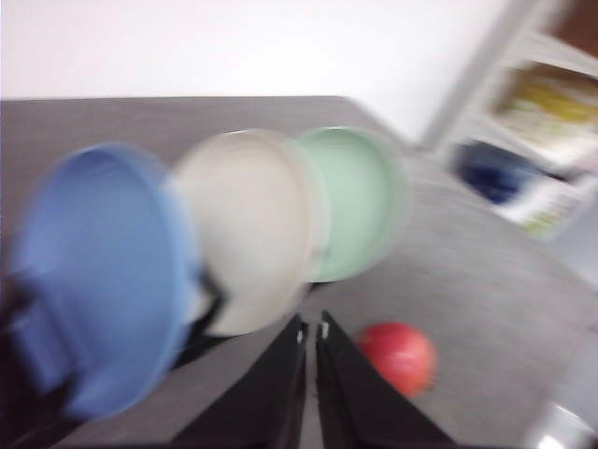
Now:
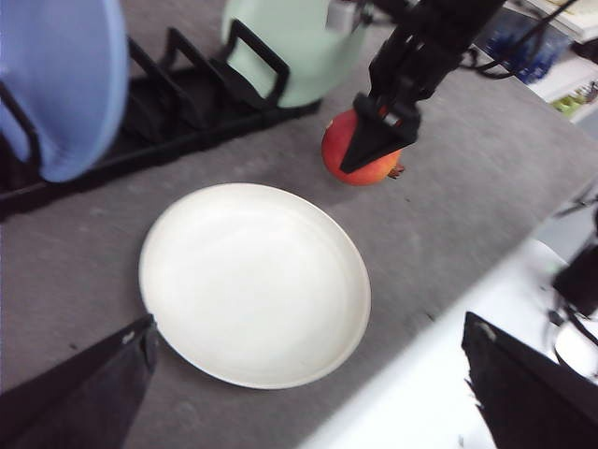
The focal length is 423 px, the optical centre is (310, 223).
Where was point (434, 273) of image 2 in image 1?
out of view
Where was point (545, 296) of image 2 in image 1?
out of view
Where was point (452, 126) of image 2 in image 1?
[465, 281]
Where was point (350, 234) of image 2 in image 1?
hidden
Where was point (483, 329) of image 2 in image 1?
on the gripper
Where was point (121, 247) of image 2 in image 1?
out of view
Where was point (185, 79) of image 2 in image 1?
hidden
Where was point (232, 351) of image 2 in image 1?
out of view
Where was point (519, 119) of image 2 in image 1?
[524, 268]
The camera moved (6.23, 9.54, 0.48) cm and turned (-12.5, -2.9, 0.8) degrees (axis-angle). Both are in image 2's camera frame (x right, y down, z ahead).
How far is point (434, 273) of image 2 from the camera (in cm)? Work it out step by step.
In image 1: out of view, so can't triangulate
Depth: about 47.9 cm
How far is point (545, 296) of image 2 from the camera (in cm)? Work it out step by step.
In image 1: out of view, so can't triangulate
Depth: about 51.4 cm
